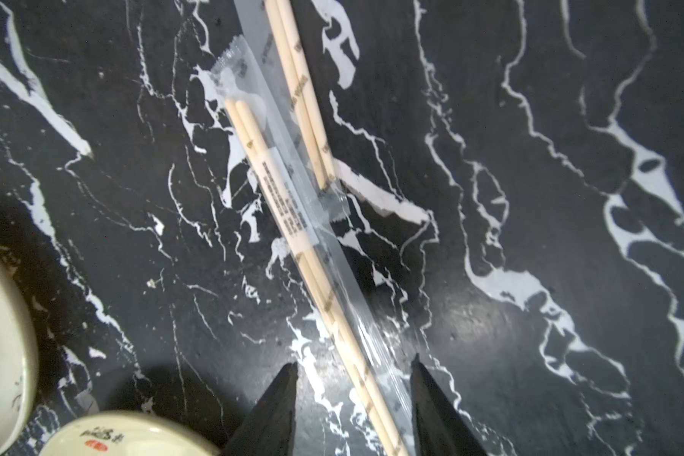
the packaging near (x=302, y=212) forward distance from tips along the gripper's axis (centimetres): 4.4
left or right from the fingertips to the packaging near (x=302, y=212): left
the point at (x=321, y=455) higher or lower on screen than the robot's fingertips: lower
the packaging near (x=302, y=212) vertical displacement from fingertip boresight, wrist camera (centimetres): up by 4.3
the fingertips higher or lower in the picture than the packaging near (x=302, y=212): lower
